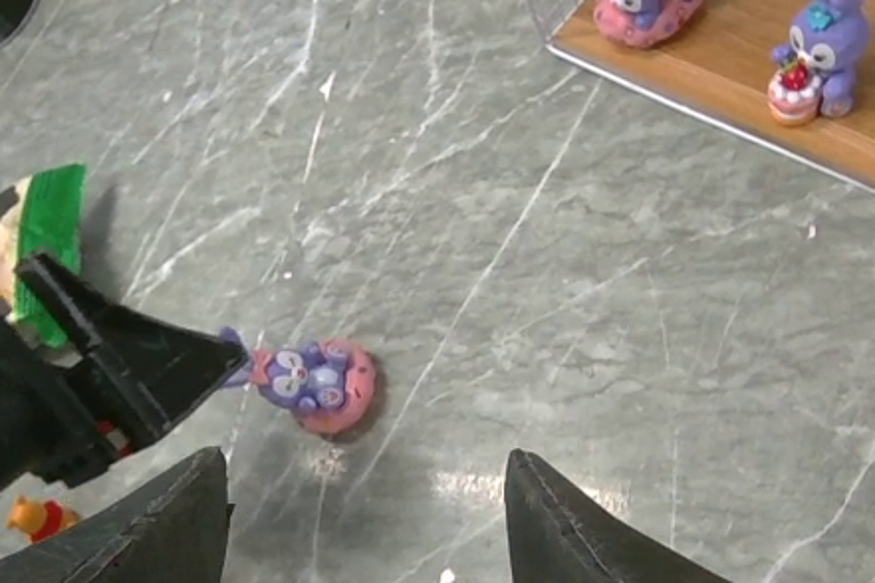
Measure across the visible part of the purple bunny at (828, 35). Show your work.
Physical span ≈ 3.5 cm
Endpoints: (790, 29), (868, 42)
Span in pixels = √((868 - 790)² + (42 - 29)²) = 79 px
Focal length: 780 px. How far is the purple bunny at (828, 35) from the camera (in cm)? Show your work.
Distance from the camera = focal length · physical span / span in pixels = 780 · 3.5 / 79 = 34.6 cm
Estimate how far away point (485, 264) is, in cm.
48.4
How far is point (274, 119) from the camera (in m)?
0.62
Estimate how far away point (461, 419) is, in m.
0.46
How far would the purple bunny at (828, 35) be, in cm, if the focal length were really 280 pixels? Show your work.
Distance from the camera = focal length · physical span / span in pixels = 280 · 3.5 / 79 = 12.4 cm
